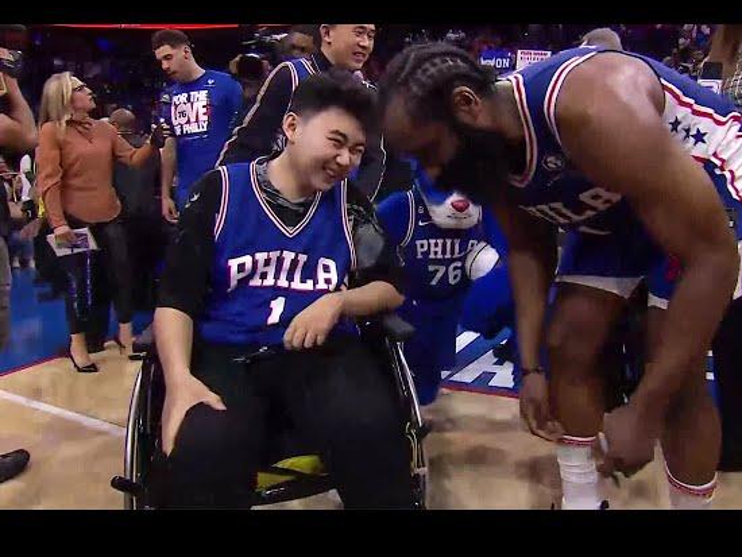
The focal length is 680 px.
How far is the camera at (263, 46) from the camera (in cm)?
139.3
